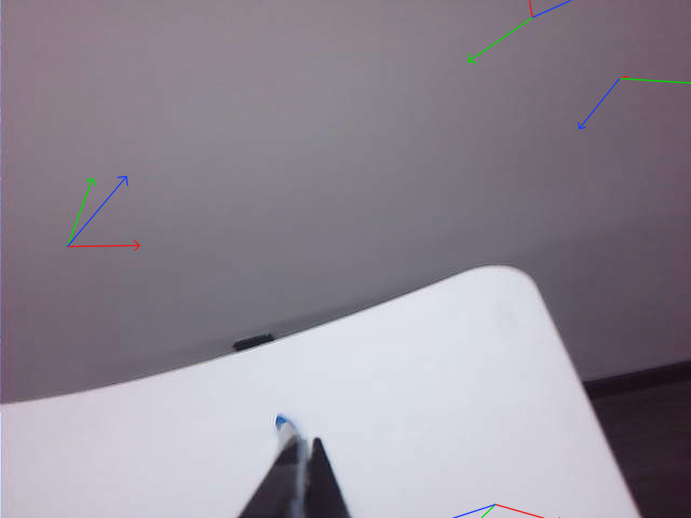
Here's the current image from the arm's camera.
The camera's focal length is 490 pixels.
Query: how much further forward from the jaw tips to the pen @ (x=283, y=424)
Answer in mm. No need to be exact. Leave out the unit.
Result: 234
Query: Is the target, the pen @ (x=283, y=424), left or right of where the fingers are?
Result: left
